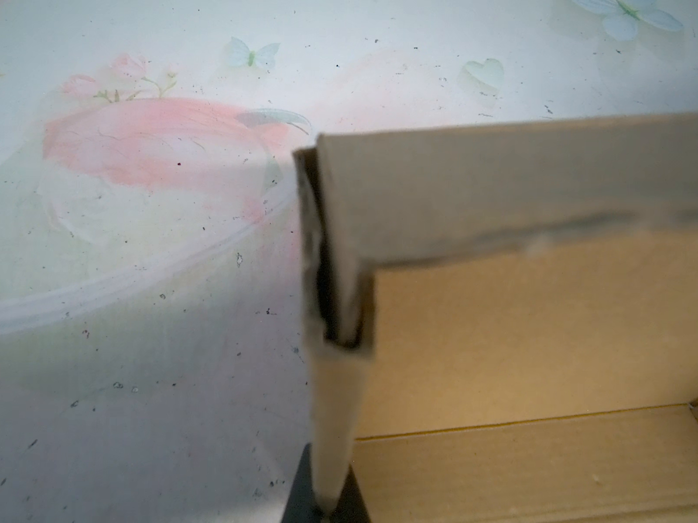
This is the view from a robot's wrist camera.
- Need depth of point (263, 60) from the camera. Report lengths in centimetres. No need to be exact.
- 25 centimetres
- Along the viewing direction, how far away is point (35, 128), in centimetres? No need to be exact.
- 19 centimetres
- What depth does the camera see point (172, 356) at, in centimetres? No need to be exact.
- 15 centimetres
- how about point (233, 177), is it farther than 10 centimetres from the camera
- yep
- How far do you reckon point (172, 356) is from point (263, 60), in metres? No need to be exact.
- 0.22 metres
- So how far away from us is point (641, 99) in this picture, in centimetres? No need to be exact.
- 29 centimetres
